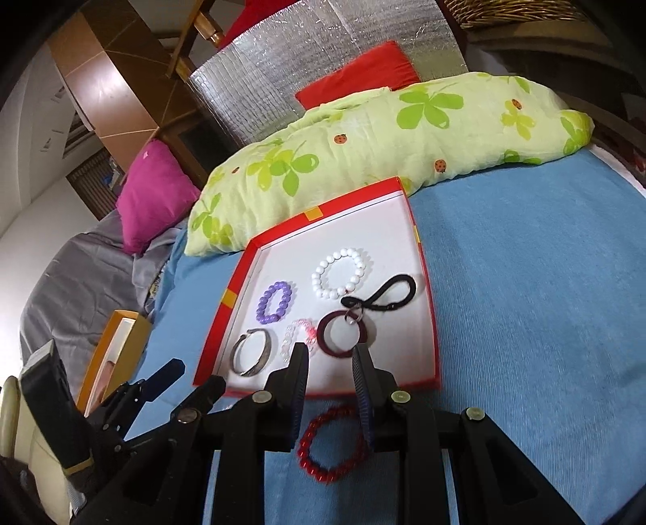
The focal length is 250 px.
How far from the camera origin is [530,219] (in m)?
0.194

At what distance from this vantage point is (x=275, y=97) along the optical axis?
0.740 meters

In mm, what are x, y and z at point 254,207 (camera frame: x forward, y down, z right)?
(402, -133, -126)

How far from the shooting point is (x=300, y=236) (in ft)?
1.238

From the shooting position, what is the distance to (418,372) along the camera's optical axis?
0.551 feet

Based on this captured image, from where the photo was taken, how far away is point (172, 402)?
291mm

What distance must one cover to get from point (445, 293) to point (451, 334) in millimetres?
41

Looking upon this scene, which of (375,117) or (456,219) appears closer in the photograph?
(456,219)

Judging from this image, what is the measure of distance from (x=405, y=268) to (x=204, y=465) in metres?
0.226

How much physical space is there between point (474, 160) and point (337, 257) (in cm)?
22.7

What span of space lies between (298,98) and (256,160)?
1.802 feet

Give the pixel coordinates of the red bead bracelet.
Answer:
[331, 446]

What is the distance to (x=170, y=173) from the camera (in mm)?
680

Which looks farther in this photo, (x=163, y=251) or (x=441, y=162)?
(x=163, y=251)

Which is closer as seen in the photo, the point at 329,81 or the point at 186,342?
the point at 186,342

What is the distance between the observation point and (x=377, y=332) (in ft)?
0.684

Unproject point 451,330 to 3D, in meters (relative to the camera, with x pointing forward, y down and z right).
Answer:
(0.178, 0.036, 0.098)

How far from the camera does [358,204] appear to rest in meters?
0.339
